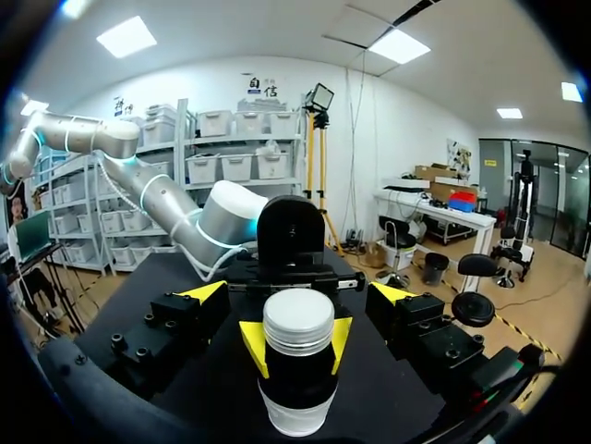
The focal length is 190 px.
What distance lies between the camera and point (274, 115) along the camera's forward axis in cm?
158.2

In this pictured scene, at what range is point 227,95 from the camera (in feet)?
5.75

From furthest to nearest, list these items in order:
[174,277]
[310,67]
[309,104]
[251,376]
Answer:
[310,67] → [309,104] → [174,277] → [251,376]

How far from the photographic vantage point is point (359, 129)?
2.16 m

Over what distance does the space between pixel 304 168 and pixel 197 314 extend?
5.849ft

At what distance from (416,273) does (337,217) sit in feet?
3.74

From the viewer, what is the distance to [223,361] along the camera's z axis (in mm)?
226

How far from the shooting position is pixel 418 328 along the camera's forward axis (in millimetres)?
56

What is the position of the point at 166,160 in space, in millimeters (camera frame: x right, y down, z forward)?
(-1326, -595, 1533)

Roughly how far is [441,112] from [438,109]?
117mm

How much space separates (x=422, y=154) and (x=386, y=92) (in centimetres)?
107.1

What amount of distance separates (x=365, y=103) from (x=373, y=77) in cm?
51.8

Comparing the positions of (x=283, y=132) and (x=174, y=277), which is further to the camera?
(x=283, y=132)

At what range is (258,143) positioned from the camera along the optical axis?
183.2cm

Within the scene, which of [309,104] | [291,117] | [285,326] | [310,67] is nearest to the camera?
[285,326]

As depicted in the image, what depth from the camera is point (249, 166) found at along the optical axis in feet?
5.30

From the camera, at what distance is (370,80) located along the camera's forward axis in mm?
2040

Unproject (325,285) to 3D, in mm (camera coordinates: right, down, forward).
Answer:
(24, 60, 174)

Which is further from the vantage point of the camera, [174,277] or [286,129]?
[286,129]

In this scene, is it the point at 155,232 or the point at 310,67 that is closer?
the point at 155,232

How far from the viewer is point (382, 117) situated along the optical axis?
2185 mm

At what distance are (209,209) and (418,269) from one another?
2140mm

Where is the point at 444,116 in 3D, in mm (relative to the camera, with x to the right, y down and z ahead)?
(2626, -1898, 2424)
